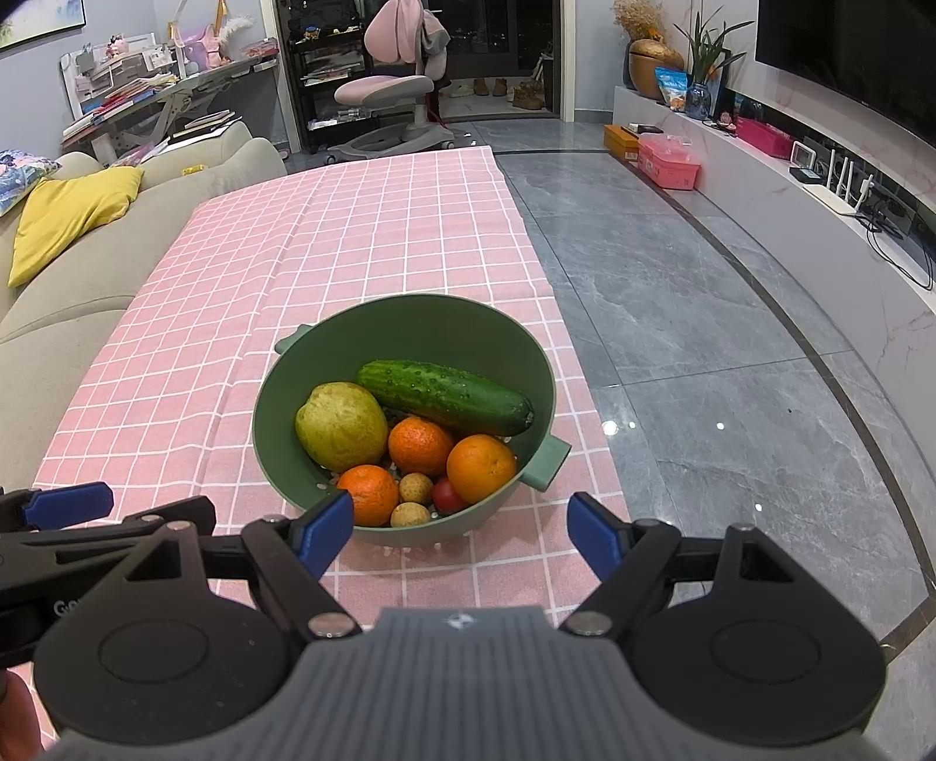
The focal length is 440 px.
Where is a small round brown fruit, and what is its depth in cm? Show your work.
Position in the image: (410, 513)
Endpoints: (391, 515), (429, 512)
Span in the image = √((429 − 391)² + (515 − 512)²) = 38 px
Physical span ≈ 2.5 cm
Depth = focal length × physical span ÷ span in the image = 440 × 2.5 ÷ 38 = 28.9 cm
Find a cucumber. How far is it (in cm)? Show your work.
Position in the image: (460, 400)
Endpoints: (436, 422), (454, 368)
Span in the image = √((454 − 436)² + (422 − 368)²) = 57 px
Physical span ≈ 3.8 cm
Depth = focal length × physical span ÷ span in the image = 440 × 3.8 ÷ 57 = 29.3 cm
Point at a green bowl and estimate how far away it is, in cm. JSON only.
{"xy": [437, 328], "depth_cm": 34.7}
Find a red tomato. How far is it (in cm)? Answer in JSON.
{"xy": [446, 500], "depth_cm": 28.5}
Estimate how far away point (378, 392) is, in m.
0.32
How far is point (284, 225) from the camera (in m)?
0.62
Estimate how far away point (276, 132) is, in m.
2.16
